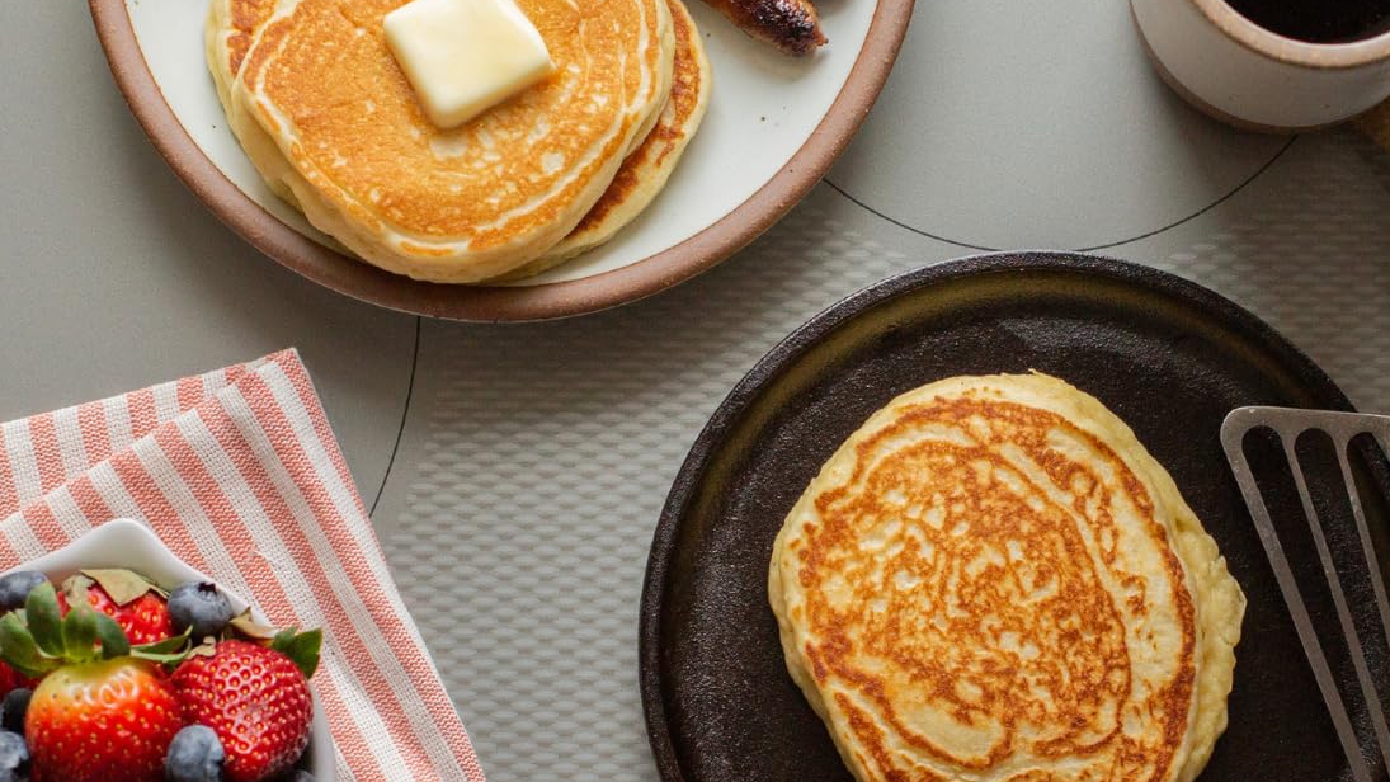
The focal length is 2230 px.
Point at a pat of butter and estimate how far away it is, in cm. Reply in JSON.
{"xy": [465, 48], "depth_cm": 58.3}
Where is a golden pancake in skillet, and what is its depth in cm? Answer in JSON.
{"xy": [1008, 611], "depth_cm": 59.6}
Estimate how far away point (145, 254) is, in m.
0.62
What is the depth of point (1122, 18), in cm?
62.6
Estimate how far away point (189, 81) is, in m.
0.60
